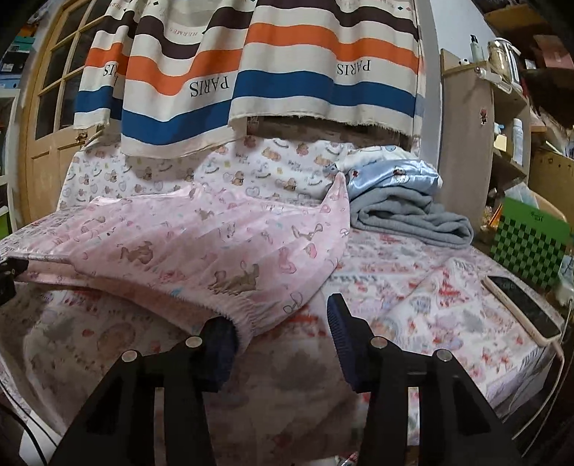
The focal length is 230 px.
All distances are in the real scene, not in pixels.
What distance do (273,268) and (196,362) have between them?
0.402 ft

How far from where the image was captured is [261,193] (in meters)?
0.558

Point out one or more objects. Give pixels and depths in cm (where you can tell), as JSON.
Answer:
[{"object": "green checkered box", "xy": [525, 242]}, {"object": "phone", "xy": [522, 309]}, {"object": "pink printed pants", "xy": [198, 245]}, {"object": "striped curtain", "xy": [250, 73], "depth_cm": 38.4}, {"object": "grey blanket", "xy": [408, 220], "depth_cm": 36.3}]

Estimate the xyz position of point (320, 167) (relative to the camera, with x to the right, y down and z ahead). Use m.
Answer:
(0.084, -0.165, 0.549)

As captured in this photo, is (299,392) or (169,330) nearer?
(299,392)

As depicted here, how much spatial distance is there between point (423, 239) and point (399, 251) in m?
0.105

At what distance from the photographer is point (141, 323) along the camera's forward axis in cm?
12.3

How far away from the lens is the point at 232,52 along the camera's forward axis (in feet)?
1.365

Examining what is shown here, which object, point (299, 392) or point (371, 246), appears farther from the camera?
point (371, 246)

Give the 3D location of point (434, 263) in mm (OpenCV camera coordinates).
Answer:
(193, 38, 250)

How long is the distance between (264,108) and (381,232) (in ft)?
1.144

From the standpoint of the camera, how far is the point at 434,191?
14.47 inches

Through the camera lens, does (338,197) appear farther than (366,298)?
Yes

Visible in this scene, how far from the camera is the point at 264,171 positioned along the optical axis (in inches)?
21.02

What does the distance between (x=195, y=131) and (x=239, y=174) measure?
153 mm

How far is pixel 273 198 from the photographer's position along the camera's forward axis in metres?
0.532

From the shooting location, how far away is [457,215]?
0.356 m

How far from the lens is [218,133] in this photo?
488 mm
